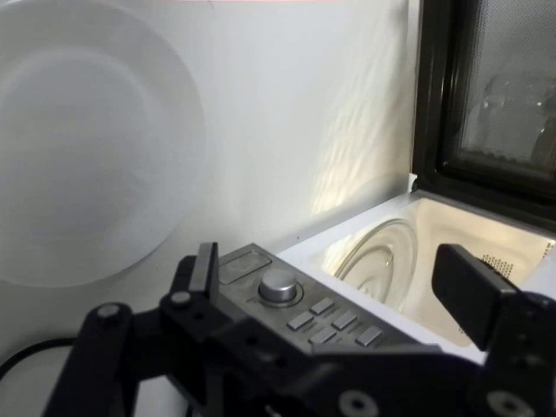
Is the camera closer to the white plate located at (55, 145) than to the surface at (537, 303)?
no
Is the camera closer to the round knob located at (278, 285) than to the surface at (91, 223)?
no
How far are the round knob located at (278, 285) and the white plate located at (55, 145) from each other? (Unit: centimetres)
Measured in 3D, the distance from the round knob located at (278, 285) to the white plate located at (55, 145) is 19.8cm.
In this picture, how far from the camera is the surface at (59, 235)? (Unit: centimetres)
Relative to the camera, the surface at (59, 235) sits at a depth of 27.0cm.
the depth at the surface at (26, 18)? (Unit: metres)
The camera is separated from the surface at (26, 18) by 0.215m.
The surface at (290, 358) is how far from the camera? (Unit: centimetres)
The camera sees the surface at (290, 358) at a depth of 8.5cm.
